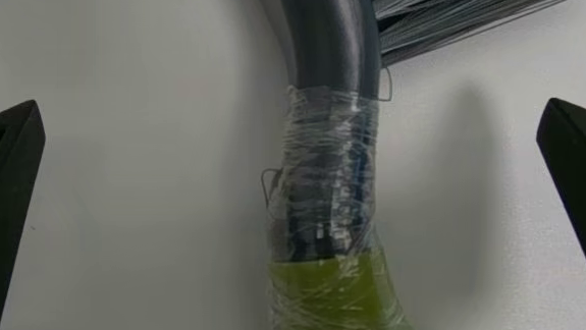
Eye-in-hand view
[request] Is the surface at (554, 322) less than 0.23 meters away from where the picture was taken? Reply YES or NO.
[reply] YES
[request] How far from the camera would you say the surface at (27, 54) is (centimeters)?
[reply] roughly 15 centimeters
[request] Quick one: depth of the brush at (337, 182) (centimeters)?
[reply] roughly 12 centimeters
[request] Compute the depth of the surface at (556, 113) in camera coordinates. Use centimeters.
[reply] roughly 12 centimeters
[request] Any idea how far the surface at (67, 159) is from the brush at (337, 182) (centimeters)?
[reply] roughly 7 centimeters
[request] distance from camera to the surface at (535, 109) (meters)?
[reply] roughly 0.15 meters
